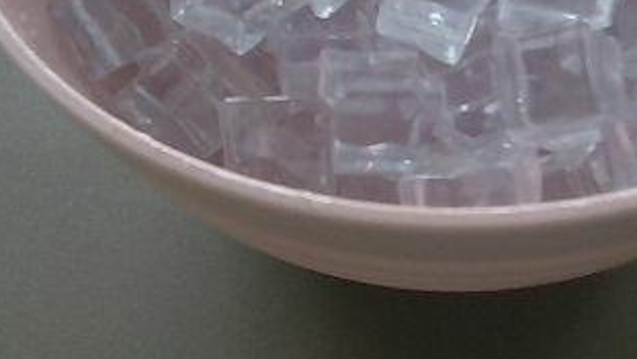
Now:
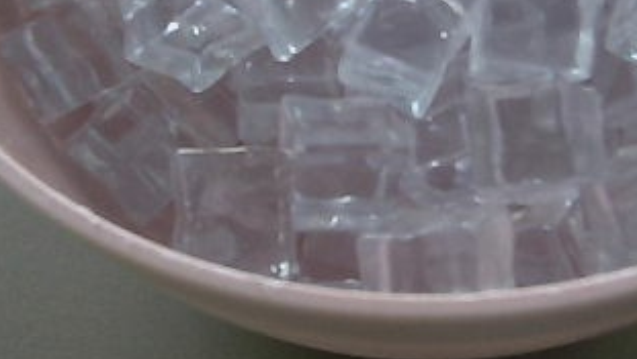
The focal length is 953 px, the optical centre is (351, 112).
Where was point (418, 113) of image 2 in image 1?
[452, 59]
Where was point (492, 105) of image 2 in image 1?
[519, 55]
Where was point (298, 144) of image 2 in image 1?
[338, 91]
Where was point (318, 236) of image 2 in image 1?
[356, 180]
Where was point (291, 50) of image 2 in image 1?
[329, 8]
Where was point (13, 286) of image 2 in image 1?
[54, 239]
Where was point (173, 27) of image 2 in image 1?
out of view
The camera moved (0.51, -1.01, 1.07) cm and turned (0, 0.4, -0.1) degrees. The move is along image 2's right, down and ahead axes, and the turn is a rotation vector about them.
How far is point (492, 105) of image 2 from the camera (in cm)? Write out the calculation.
Match in image 1: (519, 55)
Lens distortion: small
With the camera's turn undone = (519, 55) rotated by (0, -0.4, 0.1) degrees = (512, 55)
Disparity in y = 55 - 105 = -50 px
Pixels from centre = 55 - 112 = -57 px
Depth = (focal length × move down - pixels from centre × move ahead) / disparity = (953 × (-1.01) - (-57) × 1.07) / (-50) = (-962.53 - (-60.99)) / (-50) = -901.54 / (-50) = 18.0 cm
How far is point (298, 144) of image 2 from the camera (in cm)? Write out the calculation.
Match in image 1: (338, 91)
Lens distortion: small
With the camera's turn undone = (338, 91) rotated by (0, -0.4, 0.1) degrees = (331, 91)
Disparity in y = 91 - 144 = -53 px
Pixels from centre = 91 - 112 = -21 px
Depth = (focal length × move down - pixels from centre × move ahead) / disparity = (953 × (-1.01) - (-21) × 1.07) / (-53) = (-962.53 - (-22.47)) / (-53) = -940.06 / (-53) = 17.7 cm
